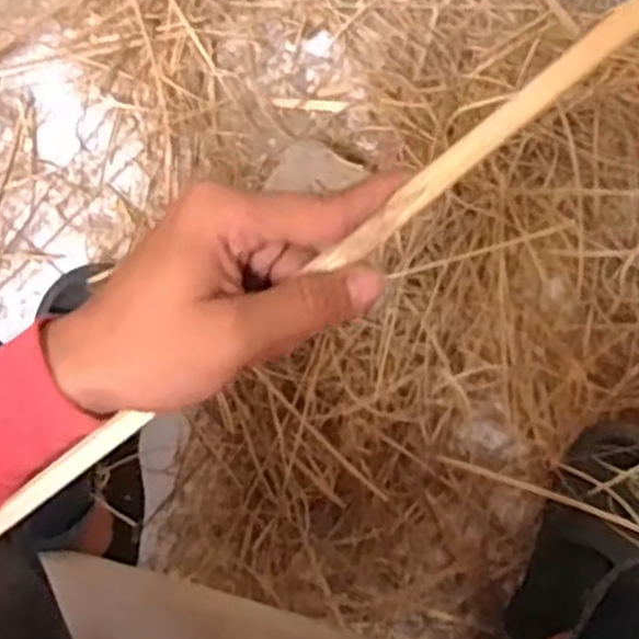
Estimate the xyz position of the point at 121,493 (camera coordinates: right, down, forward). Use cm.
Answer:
(-18.7, 16.3, 79.2)

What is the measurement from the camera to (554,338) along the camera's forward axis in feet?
3.029

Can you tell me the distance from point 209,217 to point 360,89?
2.344 feet

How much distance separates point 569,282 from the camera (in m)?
0.946

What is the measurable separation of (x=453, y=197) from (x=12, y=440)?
2.118 feet

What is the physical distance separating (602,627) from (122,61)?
2.513 feet

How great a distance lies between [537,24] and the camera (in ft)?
2.981

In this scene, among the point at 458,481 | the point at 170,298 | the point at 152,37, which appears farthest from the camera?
the point at 152,37

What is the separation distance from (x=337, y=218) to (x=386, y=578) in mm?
629

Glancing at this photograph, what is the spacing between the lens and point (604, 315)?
3.028ft

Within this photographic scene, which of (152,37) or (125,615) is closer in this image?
(125,615)

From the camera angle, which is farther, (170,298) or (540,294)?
(540,294)

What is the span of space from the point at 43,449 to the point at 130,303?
0.078 meters

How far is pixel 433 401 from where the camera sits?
0.877m

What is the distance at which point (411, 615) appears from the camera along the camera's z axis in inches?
34.07

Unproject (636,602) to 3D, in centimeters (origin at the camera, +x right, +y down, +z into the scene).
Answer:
(23.3, 20.8, 64.3)

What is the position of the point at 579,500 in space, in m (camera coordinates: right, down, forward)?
(0.251, 0.175, 0.840)

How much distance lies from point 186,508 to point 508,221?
456 mm

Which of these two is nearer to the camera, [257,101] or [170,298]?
[170,298]

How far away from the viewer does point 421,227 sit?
34.73 inches

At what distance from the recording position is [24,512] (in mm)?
363

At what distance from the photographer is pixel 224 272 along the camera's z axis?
313 mm

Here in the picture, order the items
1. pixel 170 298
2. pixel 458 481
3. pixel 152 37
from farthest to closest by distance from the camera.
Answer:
1. pixel 152 37
2. pixel 458 481
3. pixel 170 298
